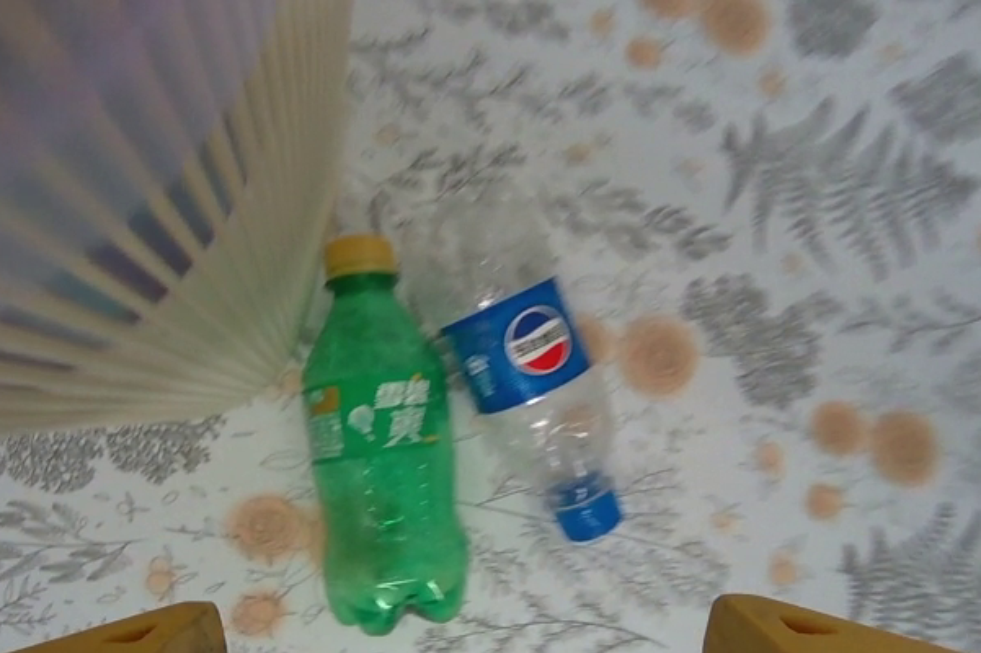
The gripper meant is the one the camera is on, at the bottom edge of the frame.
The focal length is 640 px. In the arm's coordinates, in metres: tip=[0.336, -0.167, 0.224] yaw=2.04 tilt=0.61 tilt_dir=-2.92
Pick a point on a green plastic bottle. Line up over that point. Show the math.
Green plastic bottle: at (372, 376)
Spot straight below the gripper: (396, 541)
Offset right in the picture ≈ -0.009 m
Offset up in the picture ≈ 0.063 m
Picture right, in the arm's axes = (cos(yaw), sin(yaw)) = (cos(2.04), sin(2.04)) = (-0.452, 0.892)
Picture up, in the arm's axes = (-sin(yaw), cos(yaw)) = (-0.892, -0.452)
Move = offset right × picture right + offset up × picture up = -0.009 × (-0.452, 0.892) + 0.063 × (-0.892, -0.452) = (-0.052, -0.037) m
Target = tip + move = (0.336, -0.167) + (-0.052, -0.037) = (0.284, -0.204) m
Distance to move = √((-0.052)² + (-0.037)²) = 0.064 m
Lined up to begin with (within 0.02 m)? 0.064 ≥ 0.02, so no
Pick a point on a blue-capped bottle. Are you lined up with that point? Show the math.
Blue-capped bottle: at (482, 278)
Spot straight below the gripper: (396, 541)
Offset right in the picture ≈ 0.034 m
Offset up in the picture ≈ 0.105 m
Picture right, in the arm's axes = (cos(yaw), sin(yaw)) = (cos(2.04), sin(2.04)) = (-0.452, 0.892)
Picture up, in the arm's axes = (-sin(yaw), cos(yaw)) = (-0.892, -0.452)
Move = offset right × picture right + offset up × picture up = 0.034 × (-0.452, 0.892) + 0.105 × (-0.892, -0.452) = (-0.109, -0.017) m
Target = tip + move = (0.336, -0.167) + (-0.109, -0.017) = (0.227, -0.184) m
Distance to move = √((-0.109)² + (-0.017)²) = 0.110 m
Lined up (within 0.02 m)? 0.110 ≥ 0.02, so no
